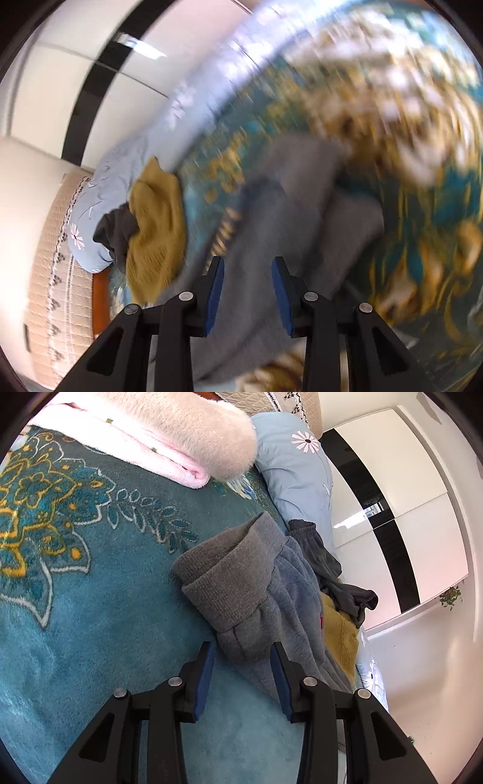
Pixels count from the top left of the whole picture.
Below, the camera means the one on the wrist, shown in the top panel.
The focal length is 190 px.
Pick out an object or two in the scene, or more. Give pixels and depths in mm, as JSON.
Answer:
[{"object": "mustard garment", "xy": [157, 217], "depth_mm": 390}]

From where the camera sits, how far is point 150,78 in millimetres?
1084

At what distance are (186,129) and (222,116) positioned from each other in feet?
0.341

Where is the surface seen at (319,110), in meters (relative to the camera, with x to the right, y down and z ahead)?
(0.095, -0.132, 0.199)

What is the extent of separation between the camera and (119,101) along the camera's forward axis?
111.2 cm

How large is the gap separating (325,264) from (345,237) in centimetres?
2.7

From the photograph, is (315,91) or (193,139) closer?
(315,91)

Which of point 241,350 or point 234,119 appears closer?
point 241,350

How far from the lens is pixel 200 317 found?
69 millimetres

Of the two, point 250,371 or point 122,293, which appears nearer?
point 250,371

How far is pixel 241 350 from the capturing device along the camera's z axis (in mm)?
155

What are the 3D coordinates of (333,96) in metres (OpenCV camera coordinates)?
(0.116, -0.152, 0.187)

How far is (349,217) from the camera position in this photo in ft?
0.442

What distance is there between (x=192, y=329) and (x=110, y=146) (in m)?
1.963

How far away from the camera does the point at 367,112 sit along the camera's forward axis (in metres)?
0.149

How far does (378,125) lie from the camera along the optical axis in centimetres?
13.8

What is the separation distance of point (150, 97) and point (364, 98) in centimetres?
165.5

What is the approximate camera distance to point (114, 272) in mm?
846
